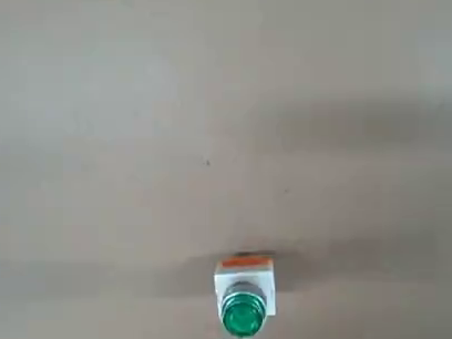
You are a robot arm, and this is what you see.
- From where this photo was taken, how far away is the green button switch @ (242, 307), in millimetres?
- ~243 millimetres.
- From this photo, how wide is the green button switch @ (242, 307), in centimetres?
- ~2.5 centimetres.
